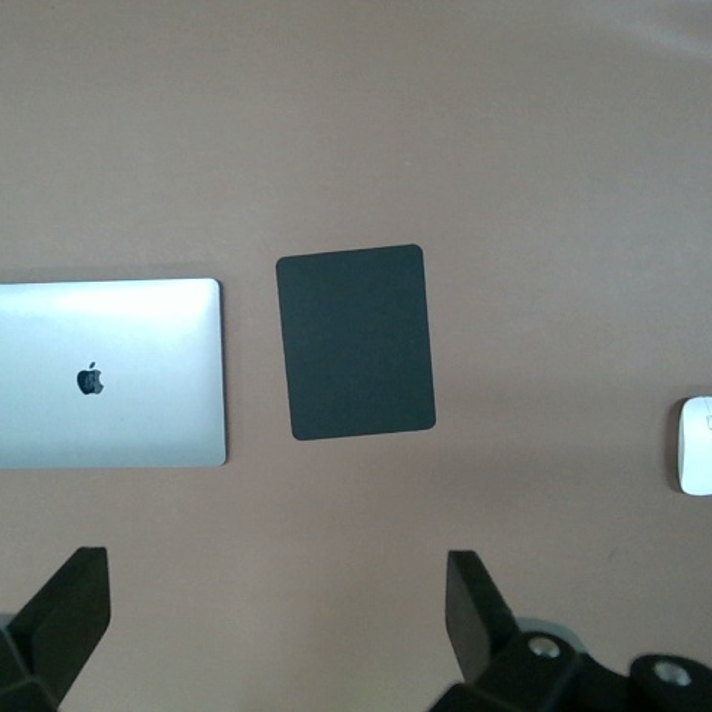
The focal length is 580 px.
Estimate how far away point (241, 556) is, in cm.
67.3
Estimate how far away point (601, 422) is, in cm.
65.4
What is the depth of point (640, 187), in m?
0.631
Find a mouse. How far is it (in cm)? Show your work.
Pixel: (708, 444)
Opposite edges: (706, 396), (706, 496)
Size in the image = 496 − 396 = 100 px
Physical size ≈ 11.4 cm
Depth = focal length × physical size ÷ size in the image = 580 × 11.4 ÷ 100 = 66.1 cm
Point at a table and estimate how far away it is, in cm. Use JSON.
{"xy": [276, 594], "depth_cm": 67.6}
